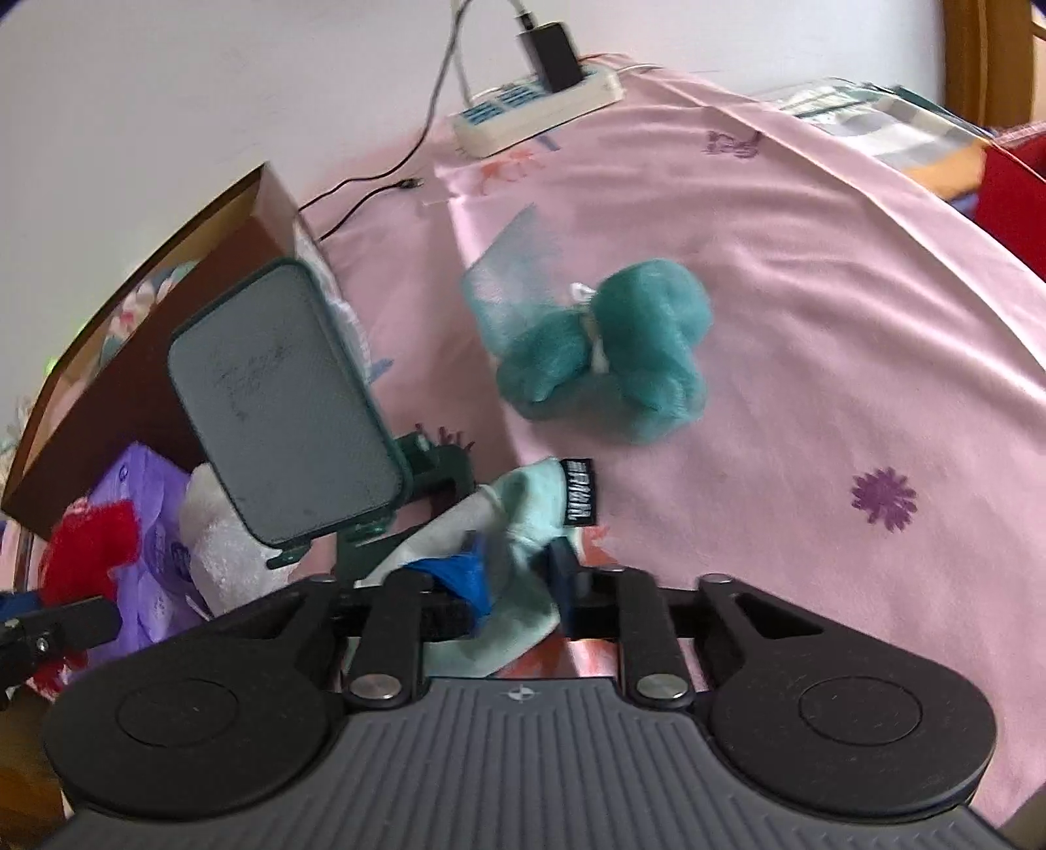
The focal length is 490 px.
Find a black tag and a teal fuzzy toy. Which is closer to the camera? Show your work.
Black tag: pixel (579, 470), depth: about 13.9 cm
Teal fuzzy toy: pixel (612, 358), depth: about 18.1 cm
Compare the depths: 13.9 < 18.1
Answer: black tag
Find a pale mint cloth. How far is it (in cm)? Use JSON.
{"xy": [517, 512], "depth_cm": 12.8}
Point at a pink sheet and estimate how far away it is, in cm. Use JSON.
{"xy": [873, 346], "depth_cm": 16.6}
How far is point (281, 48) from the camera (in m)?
0.407
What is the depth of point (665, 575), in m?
0.153
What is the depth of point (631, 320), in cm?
16.9
